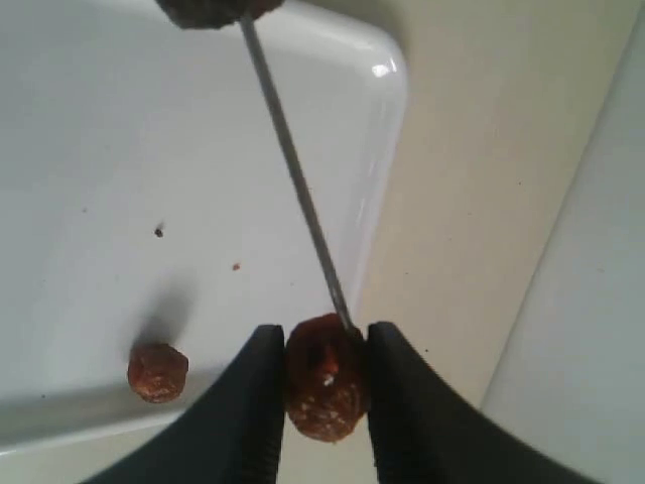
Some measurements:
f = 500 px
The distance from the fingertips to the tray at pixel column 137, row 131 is 5 in.
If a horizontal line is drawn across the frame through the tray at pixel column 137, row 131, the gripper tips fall below it.
